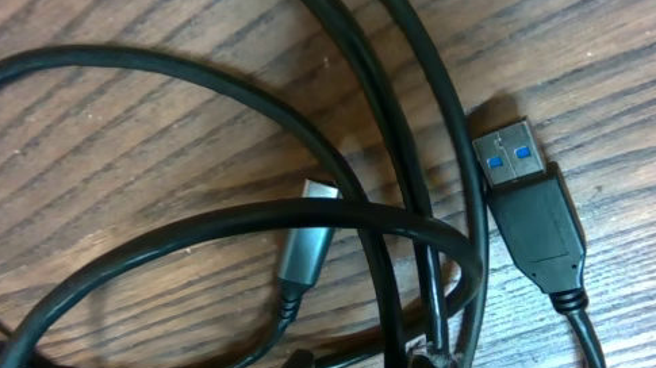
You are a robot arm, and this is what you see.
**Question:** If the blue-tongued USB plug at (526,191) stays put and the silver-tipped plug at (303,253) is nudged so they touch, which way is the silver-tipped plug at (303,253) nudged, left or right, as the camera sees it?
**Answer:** Right.

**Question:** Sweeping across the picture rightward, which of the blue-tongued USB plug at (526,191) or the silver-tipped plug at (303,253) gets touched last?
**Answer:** The blue-tongued USB plug.

